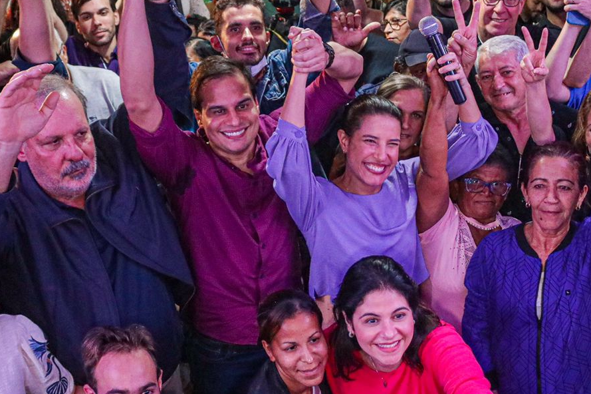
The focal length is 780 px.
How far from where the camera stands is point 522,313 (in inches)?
83.1

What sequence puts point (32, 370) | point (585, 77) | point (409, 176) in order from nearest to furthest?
point (32, 370) → point (409, 176) → point (585, 77)

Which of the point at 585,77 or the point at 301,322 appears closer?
the point at 301,322

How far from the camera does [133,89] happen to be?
81.2 inches

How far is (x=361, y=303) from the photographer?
208 centimetres

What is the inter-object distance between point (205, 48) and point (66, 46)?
1.96ft

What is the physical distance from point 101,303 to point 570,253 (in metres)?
1.26

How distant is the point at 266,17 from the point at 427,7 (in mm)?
722

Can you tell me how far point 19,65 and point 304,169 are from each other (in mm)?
1227

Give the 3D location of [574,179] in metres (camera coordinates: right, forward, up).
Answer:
(0.78, 2.12, 0.05)

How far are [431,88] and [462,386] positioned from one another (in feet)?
2.82

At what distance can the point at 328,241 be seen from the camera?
225cm

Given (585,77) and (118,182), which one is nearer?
(118,182)

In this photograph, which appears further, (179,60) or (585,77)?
(585,77)

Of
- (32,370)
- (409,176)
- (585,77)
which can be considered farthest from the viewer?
(585,77)

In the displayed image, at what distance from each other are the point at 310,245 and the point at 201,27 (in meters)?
1.94

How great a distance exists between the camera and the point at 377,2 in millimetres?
6148

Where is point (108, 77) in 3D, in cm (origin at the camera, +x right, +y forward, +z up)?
(-69, 299, 44)

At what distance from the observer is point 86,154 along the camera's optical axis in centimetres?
206

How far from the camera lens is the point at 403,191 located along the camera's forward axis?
2.34 meters

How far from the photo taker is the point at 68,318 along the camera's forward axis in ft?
6.86

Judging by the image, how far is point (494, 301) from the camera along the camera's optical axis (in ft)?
7.10

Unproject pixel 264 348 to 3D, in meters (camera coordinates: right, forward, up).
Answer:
(-0.09, 2.25, -0.44)
